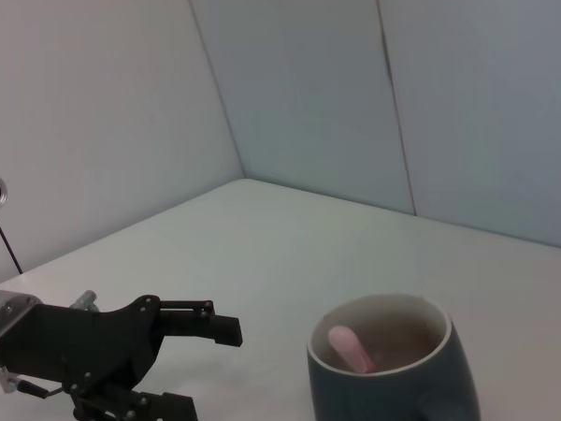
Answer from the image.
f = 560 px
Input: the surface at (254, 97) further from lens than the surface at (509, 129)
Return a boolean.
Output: true
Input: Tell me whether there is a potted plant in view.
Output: No, there is no potted plant in view.
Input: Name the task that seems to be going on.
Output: Possibly reaching for a pink object in a cup
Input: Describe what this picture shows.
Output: A black robotic gripper is over a white surface beside a dark mug with a pink object inside, with pale panels behind.
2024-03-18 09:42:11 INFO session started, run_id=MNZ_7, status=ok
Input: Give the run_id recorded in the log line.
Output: MNZ_7
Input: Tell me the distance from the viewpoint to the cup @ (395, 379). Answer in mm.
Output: The distance from the camera to the cup @ (395, 379) is 275mm.
